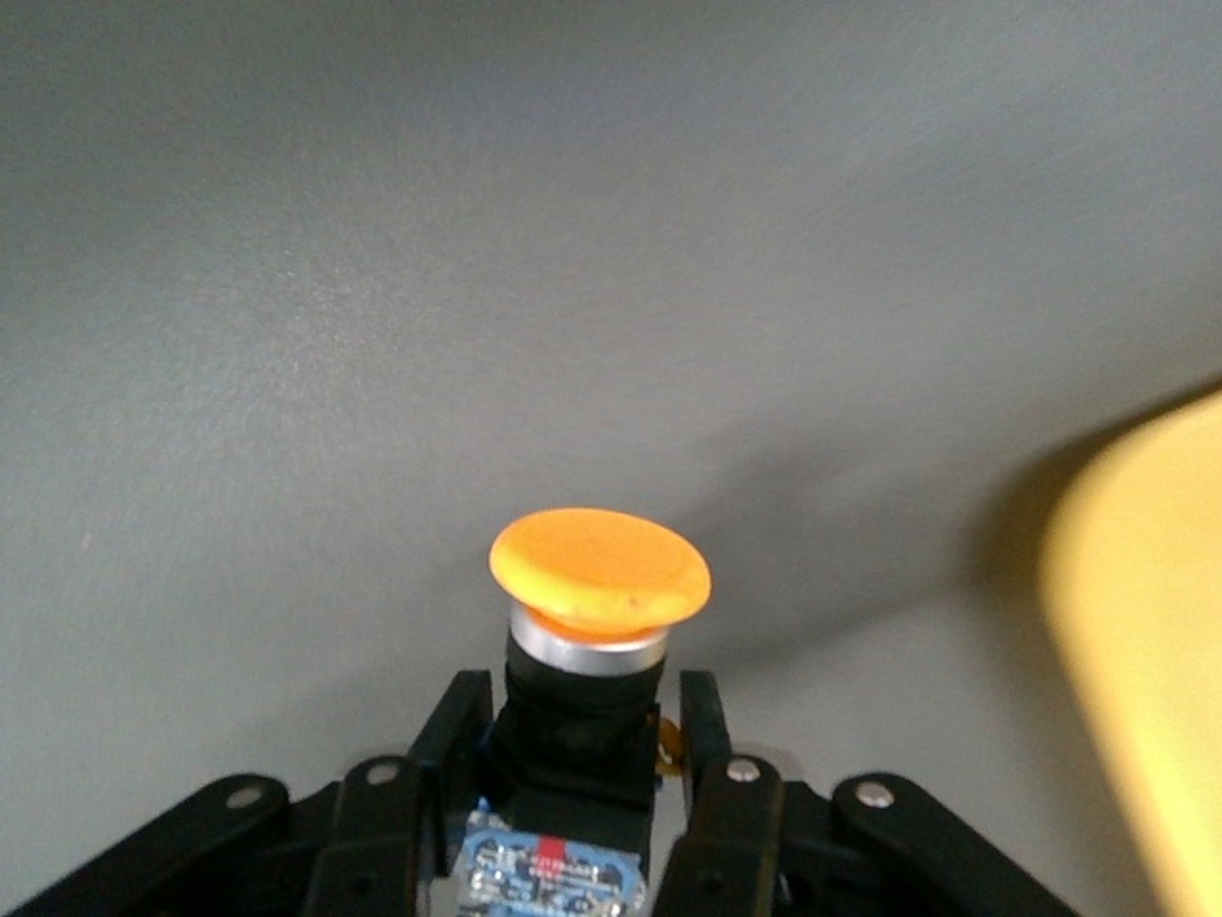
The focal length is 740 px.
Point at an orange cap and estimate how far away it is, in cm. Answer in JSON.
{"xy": [604, 574], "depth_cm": 12.9}
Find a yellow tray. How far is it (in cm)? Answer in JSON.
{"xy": [1131, 572], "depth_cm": 20.1}
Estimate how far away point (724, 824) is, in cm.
10.0
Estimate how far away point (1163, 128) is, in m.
0.182
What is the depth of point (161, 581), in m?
0.220
